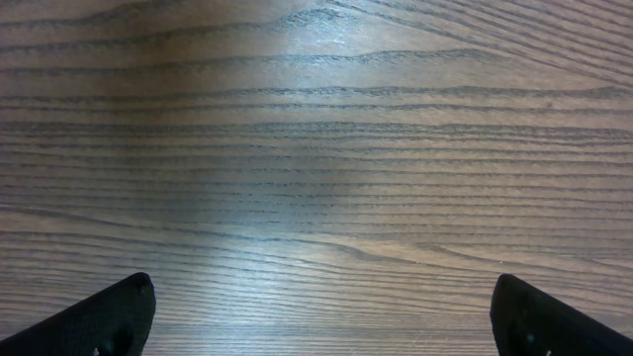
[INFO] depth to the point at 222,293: 196 mm
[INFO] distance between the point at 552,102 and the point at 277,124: 162 mm
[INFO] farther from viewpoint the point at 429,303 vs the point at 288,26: The point at 429,303
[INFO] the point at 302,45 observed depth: 152 mm
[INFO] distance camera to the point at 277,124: 164 mm
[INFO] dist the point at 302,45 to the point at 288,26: 11 mm
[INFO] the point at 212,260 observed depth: 186 mm
